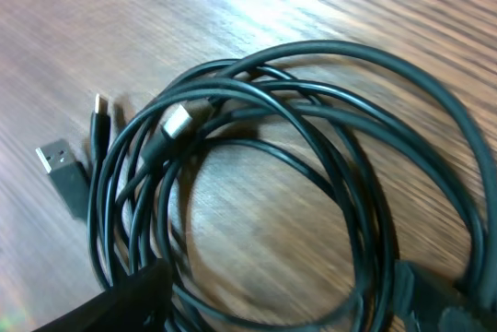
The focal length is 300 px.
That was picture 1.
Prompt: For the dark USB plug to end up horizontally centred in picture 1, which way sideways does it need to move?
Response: right

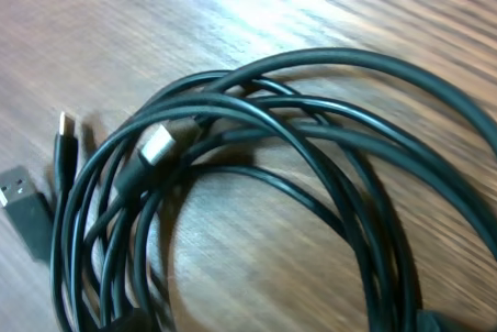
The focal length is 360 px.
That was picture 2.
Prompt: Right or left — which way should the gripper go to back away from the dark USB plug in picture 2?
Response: right

